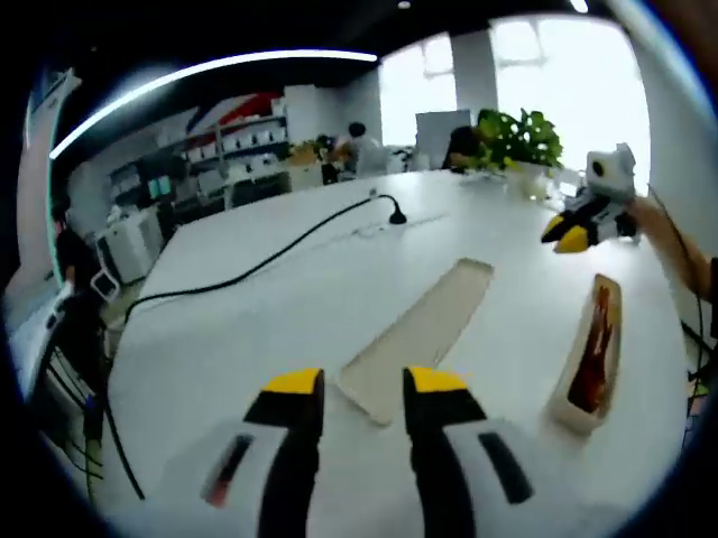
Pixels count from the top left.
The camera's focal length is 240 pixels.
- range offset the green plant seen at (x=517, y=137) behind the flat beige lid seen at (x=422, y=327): 45.7 centimetres
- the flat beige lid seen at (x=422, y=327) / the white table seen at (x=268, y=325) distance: 15.2 centimetres
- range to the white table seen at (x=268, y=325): 22.1 centimetres
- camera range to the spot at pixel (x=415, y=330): 20.4 centimetres
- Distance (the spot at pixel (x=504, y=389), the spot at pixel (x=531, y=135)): 92.7 centimetres
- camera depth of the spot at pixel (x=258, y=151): 374.1 centimetres
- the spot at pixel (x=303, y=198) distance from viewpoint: 73.9 centimetres
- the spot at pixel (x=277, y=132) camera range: 378.5 centimetres
